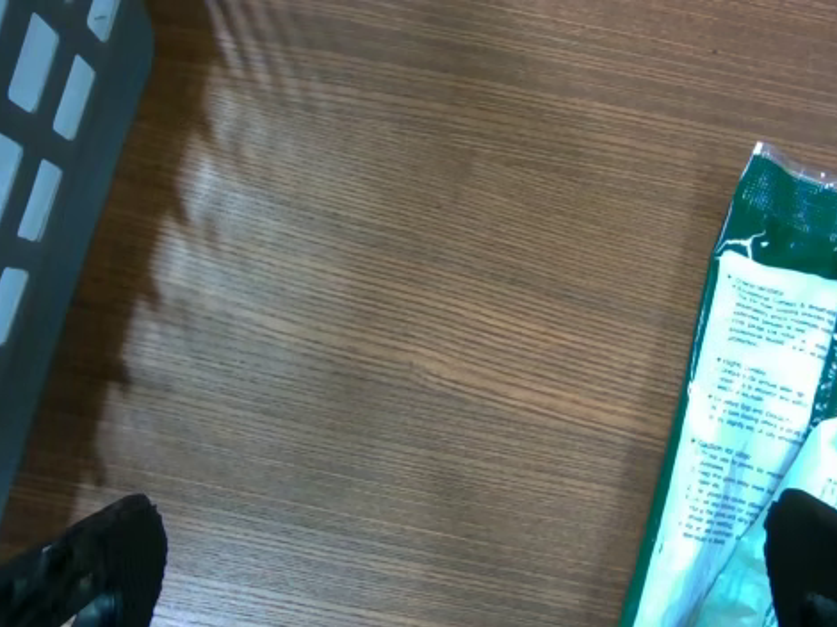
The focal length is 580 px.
Prompt: what's the side-to-side gap from the fingers to the grey plastic basket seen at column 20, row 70
Measure in centimeters.
Response: left 12.8

Prompt: need the TCP aimed at the grey plastic basket, camera frame up or down?
Response: up

Prompt: What is the forward (approach-axis) distance from the jaw tips to the grey plastic basket in centimeters?
Response: 10.9

